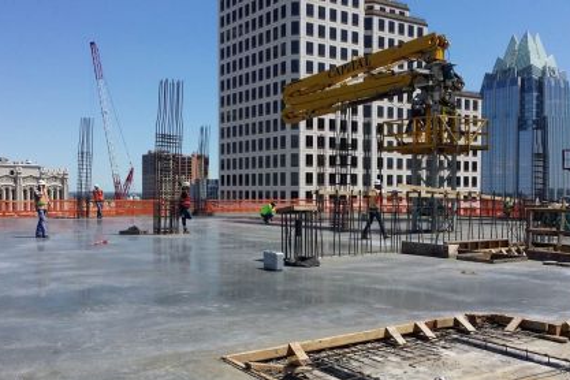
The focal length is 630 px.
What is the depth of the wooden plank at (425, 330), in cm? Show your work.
Edges: (416, 321), (432, 339)
Physical size ≈ 31.6 cm
Size in pixels = √((432 − 416)² + (339 − 321)²) = 24 px
Depth = focal length × physical size / size in pixels = 630 × 31.6 / 24 = 829.5 cm
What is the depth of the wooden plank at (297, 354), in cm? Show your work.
Edges: (298, 342), (298, 366)
Physical size ≈ 26.6 cm
Size in pixels = 366 − 342 = 24 px
Depth = focal length × physical size / size in pixels = 630 × 26.6 / 24 = 698.2 cm
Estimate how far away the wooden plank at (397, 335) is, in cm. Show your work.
Edges: (387, 326), (403, 345)
Physical size ≈ 31.7 cm
Size in pixels = √((403 − 387)² + (345 − 326)²) = 25 px
Depth = focal length × physical size / size in pixels = 630 × 31.7 / 25 = 798.8 cm
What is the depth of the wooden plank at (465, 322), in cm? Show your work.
Edges: (457, 315), (471, 332)
Physical size ≈ 31.4 cm
Size in pixels = √((471 − 457)² + (332 − 315)²) = 22 px
Depth = focal length × physical size / size in pixels = 630 × 31.4 / 22 = 899.2 cm
